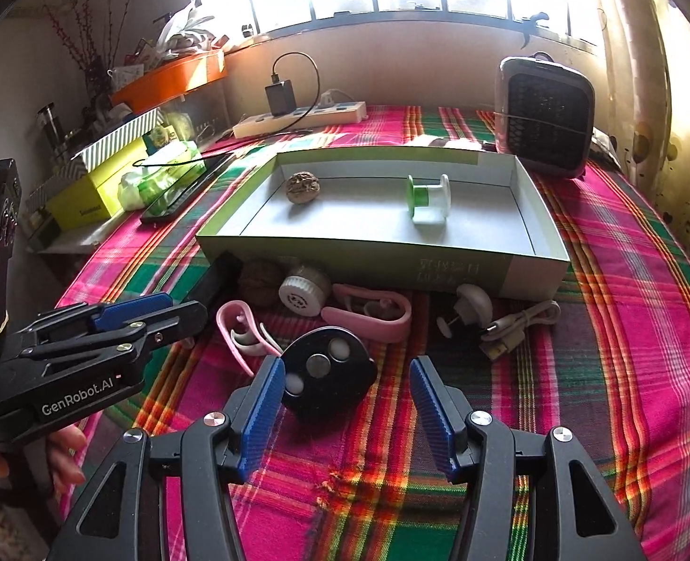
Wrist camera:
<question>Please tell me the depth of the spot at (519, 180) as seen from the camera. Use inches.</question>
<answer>8.2 in</answer>
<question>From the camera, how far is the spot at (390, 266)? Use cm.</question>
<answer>16.0 cm</answer>
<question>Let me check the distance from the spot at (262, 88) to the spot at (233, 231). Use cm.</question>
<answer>54.4 cm</answer>
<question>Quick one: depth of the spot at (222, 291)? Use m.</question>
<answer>0.174 m</answer>
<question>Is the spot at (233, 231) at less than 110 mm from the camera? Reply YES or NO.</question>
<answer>NO</answer>
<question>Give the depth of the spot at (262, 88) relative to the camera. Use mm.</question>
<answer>562 mm</answer>
